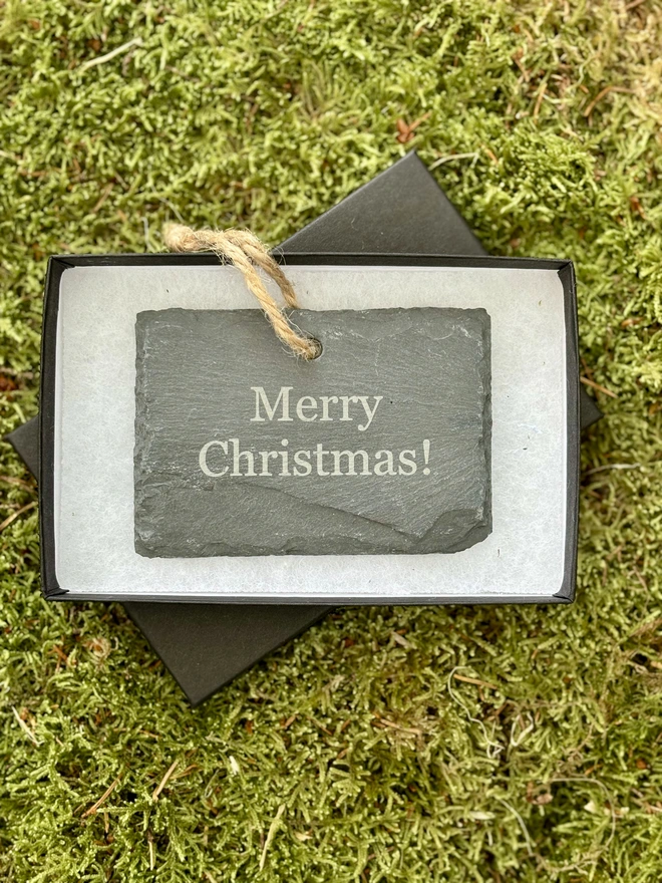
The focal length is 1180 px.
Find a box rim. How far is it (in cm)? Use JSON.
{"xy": [304, 258], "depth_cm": 33.5}
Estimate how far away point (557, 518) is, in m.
0.346
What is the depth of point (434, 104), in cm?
39.6
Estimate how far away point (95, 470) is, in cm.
34.5
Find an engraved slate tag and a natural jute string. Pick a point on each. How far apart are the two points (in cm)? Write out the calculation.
Engraved slate tag: pixel (312, 434), depth ≈ 33.1 cm
Natural jute string: pixel (248, 266), depth ≈ 32.5 cm
Difference in the image plane ≈ 4.9 cm
Depth difference = 33.1 - 32.5 = 0.6 cm
Distance = √(difference in the image plane² + depth difference²) = √(4.9² + 0.6²) = 4.9 cm
